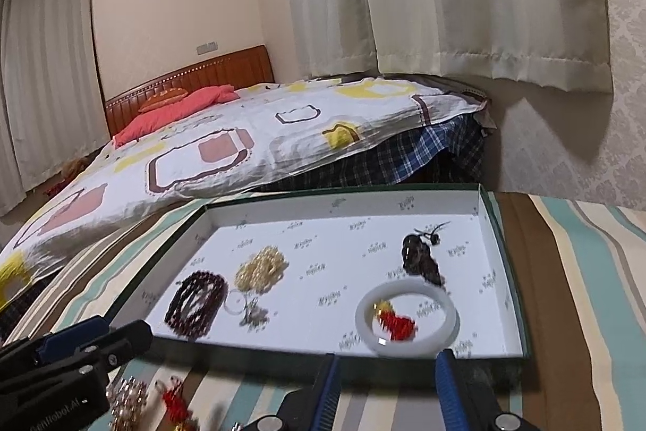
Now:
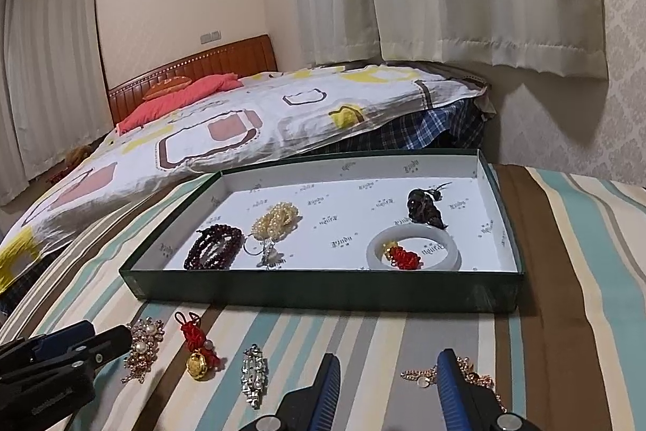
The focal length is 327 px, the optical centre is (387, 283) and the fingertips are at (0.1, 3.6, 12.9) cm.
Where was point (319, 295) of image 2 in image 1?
[303, 368]
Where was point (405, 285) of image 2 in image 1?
[396, 368]
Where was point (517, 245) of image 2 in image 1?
[522, 313]
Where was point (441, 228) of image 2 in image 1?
[438, 284]
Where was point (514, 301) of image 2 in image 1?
[516, 378]
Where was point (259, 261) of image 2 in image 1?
[241, 320]
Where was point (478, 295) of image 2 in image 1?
[477, 377]
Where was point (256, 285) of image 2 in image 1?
[237, 352]
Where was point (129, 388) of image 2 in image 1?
out of view
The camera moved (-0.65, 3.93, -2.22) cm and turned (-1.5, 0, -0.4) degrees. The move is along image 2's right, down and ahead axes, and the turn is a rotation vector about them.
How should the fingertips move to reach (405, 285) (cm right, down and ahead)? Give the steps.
Same point in image 1: (396, 368)
Lens distortion: small
With the camera's turn undone = (396, 368) rotated by (1.5, 0, 0.4) degrees = (395, 359)
Shift in y = 359 - 285 = 74 px
Pixels from centre = 359 - 283 = 76 px
Depth = (focal length · move down - pixels from centre · move ahead) / shift = (327 · 3.93 - 76 · (-2.22)) / 74 = (1285.11 - (-168.72)) / 74 = 1453.83 / 74 = 19.6 cm
Right of the camera = (x - centre x) · depth / focal length = (405 - 387) · 19.6 / 327 = 1.1 cm
Down from the camera = (y - centre y) · depth / focal length = (285 - 283) · 19.6 / 327 = 0.1 cm
From the fingertips = (right, down, depth) - fingertips = (1.1, 0.1, 19.6) - (0.1, 3.6, 12.9) = (1.0, -3.5, 6.7) cm
Between the fingers? no
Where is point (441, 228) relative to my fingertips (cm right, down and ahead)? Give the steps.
Same point in image 1: (438, 284)
Lens distortion: small
With the camera's turn undone = (438, 284) rotated by (1.5, 0, 0.4) degrees = (438, 276)
Shift in y = 276 - 228 = 48 px
Pixels from centre = 276 - 283 = -7 px
Depth = (focal length · move down - pixels from centre · move ahead) / shift = (327 · 3.93 - (-7) · (-2.22)) / 48 = (1285.11 - 15.54) / 48 = 1269.57 / 48 = 26.4 cm
Right of the camera = (x - centre x) · depth / focal length = (441 - 387) · 26.4 / 327 = 4.4 cm
Down from the camera = (y - centre y) · depth / focal length = (228 - 283) · 26.4 / 327 = -4.4 cm
From the fingertips = (right, down, depth) - fingertips = (4.4, -4.4, 26.4) - (0.1, 3.6, 12.9) = (4.3, -8.0, 13.5) cm
Between the fingers? no
